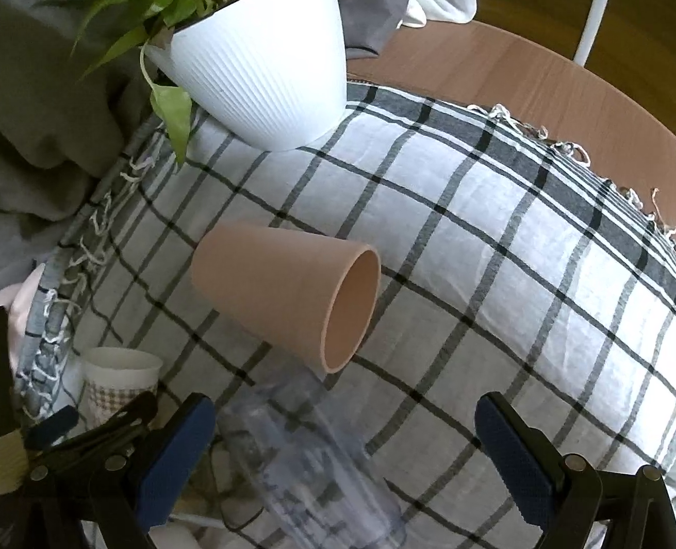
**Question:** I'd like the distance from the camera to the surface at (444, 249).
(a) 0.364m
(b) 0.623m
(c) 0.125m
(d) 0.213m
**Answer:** d

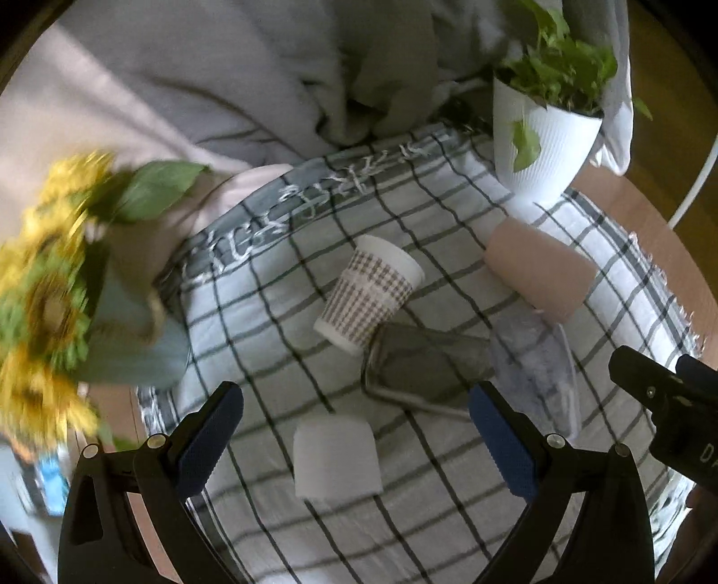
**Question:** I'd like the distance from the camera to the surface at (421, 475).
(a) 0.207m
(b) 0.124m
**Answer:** a

